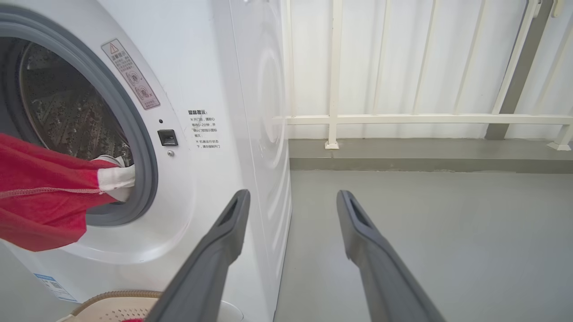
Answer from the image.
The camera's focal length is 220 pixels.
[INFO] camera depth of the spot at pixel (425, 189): 39.3 inches
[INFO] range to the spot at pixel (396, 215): 34.0 inches
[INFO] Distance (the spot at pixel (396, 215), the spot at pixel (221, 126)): 32.3 inches
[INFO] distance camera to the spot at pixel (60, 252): 17.8 inches
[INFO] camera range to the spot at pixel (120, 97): 11.0 inches
